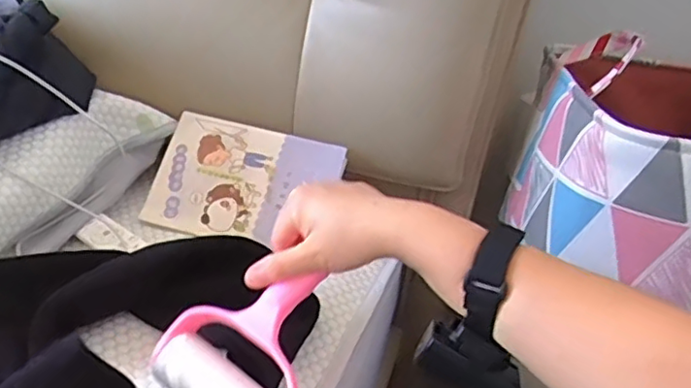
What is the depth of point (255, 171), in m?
0.690
